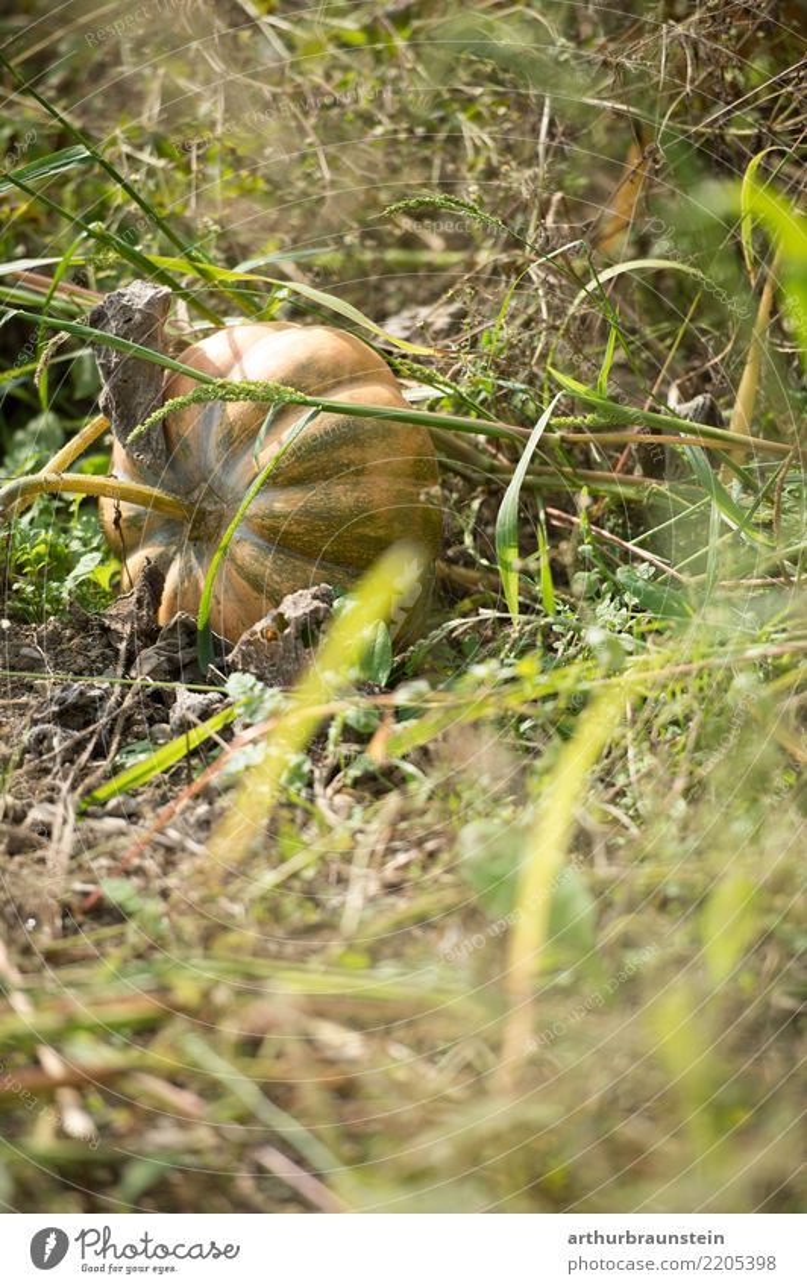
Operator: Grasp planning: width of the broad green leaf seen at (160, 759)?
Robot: 1.2 cm
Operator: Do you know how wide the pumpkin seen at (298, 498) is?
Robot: 22.2 cm
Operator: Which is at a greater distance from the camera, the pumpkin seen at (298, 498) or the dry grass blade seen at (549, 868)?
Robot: The pumpkin
